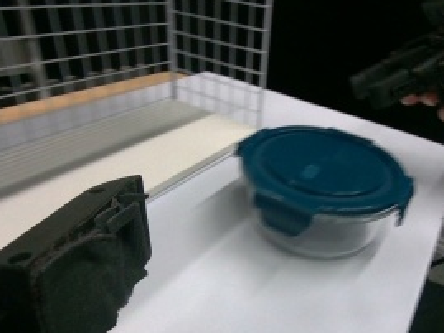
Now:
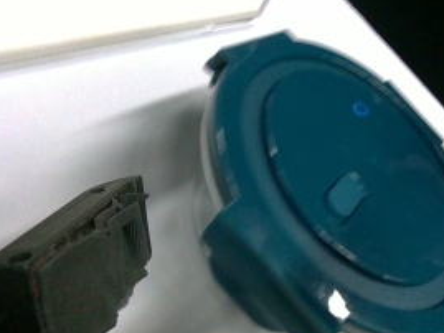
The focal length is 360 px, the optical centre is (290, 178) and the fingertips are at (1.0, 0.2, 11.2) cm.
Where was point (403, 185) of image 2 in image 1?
[342, 160]
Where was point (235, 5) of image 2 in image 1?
[243, 133]
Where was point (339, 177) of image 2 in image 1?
[304, 166]
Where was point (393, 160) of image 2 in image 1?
[336, 154]
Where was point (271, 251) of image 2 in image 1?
[277, 193]
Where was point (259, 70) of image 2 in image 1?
[258, 144]
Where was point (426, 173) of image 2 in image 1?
[357, 152]
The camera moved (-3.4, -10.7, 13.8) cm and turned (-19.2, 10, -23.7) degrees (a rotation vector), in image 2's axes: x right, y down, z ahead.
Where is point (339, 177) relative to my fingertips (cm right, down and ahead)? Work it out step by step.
In image 1: (304, 166)
Lens distortion: small
Without the rotation = (304, 166) rotated by (19.2, -10, 23.7) degrees = (271, 36)
Shift in y = 36 − 177 = -141 px
Pixels from centre = 36 − 178 = -142 px
Depth = (focal length × move down − pixels from centre × move ahead) ÷ shift = (360 × (-10.7) − (-142) × 13.8) ÷ (-141) = (-3852 − (-1959.6)) ÷ (-141) = -1892.4 ÷ (-141) = 13.4 cm
Right of the camera = (x − centre x) × depth ÷ focal length = (339 − 290) × 13.4 ÷ 360 = 1.8 cm
Down from the camera = (y − centre y) × depth ÷ focal length = (177 − 178) × 13.4 ÷ 360 = 0.0 cm
From the fingertips = (right, down, depth) − fingertips = (1.8, 0.0, 13.4) − (1.0, 0.2, 11.2) = (0.8, -0.2, 2.2) cm
Is that point where the fingertips would close? no
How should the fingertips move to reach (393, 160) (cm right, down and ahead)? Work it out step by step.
In image 1: (336, 154)
Lens distortion: small
Without the rotation = (336, 154) rotated by (19.2, -10, 23.7) degrees = (307, 39)
Shift in y = 39 − 160 = -121 px
Pixels from centre = 39 − 178 = -139 px
Depth = (focal length × move down − pixels from centre × move ahead) ÷ shift = (360 × (-10.7) − (-139) × 13.8) ÷ (-121) = (-3852 − (-1918.2)) ÷ (-121) = -1933.8 ÷ (-121) = 16.0 cm
Right of the camera = (x − centre x) × depth ÷ focal length = (393 − 290) × 16.0 ÷ 360 = 4.6 cm
Down from the camera = (y − centre y) × depth ÷ focal length = (160 − 178) × 16.0 ÷ 360 = -0.8 cm
From the fingertips = (right, down, depth) − fingertips = (4.6, -0.8, 16.0) − (1.0, 0.2, 11.2) = (3.6, -1.0, 4.8) cm
Is that point where the fingertips would close? no
